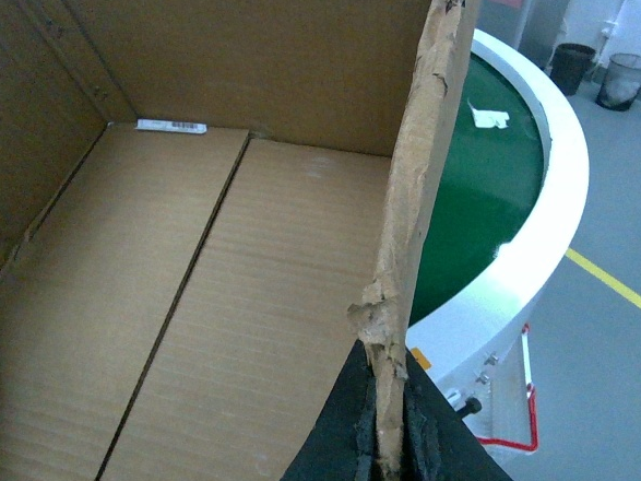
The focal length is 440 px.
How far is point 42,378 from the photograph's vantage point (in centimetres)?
27.8

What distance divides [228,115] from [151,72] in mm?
63

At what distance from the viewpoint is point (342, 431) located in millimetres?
66

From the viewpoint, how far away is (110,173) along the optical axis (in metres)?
0.366

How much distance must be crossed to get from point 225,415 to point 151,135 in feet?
0.815

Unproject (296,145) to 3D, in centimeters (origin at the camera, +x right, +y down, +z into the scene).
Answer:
(-1.9, -7.7, 35.8)

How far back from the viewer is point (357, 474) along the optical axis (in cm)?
6.0

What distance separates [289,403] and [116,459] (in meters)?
0.101

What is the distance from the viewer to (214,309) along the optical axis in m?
0.291

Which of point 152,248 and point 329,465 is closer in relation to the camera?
point 329,465

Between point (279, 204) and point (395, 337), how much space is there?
0.262m

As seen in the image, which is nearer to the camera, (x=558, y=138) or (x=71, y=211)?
(x=71, y=211)

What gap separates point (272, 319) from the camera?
0.930 feet

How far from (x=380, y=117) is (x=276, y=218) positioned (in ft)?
0.339

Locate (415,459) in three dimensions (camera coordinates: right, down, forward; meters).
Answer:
(0.015, 0.034, 0.066)

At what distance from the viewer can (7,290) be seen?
317mm

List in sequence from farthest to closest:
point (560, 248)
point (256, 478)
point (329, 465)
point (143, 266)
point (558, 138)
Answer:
point (558, 138) → point (560, 248) → point (143, 266) → point (256, 478) → point (329, 465)

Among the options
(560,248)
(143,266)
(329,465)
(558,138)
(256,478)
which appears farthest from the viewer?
(558,138)

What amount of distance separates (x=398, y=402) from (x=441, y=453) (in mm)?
12

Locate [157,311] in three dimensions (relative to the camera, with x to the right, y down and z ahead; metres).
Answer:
(-0.108, 0.047, 0.294)

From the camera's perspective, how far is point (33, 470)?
25.0 cm

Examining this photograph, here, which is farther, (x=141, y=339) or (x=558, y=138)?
(x=558, y=138)

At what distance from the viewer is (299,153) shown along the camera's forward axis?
0.354 metres
